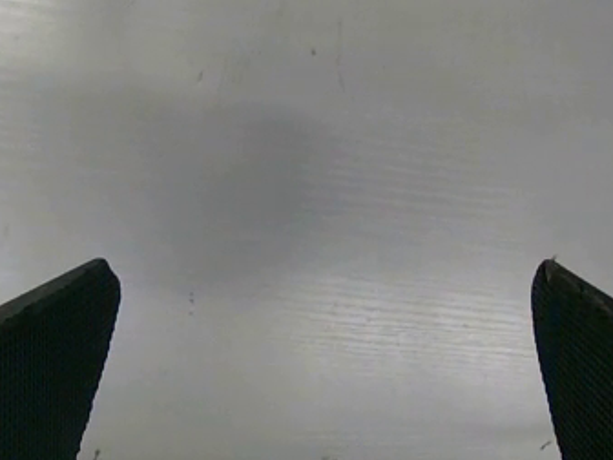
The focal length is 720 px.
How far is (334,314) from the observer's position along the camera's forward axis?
358 millimetres

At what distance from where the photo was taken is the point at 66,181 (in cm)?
30.4

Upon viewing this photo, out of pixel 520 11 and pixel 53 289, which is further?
pixel 520 11

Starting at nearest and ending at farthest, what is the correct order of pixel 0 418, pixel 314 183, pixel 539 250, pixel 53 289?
pixel 0 418, pixel 53 289, pixel 314 183, pixel 539 250

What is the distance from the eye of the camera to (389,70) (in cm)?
32.7

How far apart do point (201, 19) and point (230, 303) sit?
130 mm

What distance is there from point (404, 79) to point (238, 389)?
6.67 inches

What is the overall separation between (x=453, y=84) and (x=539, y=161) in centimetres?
6.6

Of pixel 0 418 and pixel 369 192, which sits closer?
pixel 0 418

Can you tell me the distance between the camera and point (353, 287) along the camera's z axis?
356mm

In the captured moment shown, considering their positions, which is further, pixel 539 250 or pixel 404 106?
pixel 539 250

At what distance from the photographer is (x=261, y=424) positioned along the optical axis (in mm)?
366

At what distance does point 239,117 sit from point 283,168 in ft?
0.10

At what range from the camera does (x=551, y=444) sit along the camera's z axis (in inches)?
16.75

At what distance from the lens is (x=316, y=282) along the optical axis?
35.0 centimetres

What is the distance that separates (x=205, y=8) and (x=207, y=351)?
157 mm

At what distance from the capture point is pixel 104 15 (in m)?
0.29

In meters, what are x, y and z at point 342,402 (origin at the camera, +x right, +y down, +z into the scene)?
(0.019, 0.089, 0.375)

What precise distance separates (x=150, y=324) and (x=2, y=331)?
9.05 inches

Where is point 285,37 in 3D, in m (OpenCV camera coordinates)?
(-0.009, -0.084, 0.310)

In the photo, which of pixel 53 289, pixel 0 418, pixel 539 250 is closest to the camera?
pixel 0 418

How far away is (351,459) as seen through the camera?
15.26 inches

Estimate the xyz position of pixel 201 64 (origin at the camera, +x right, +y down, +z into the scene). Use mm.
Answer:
(-44, -70, 304)
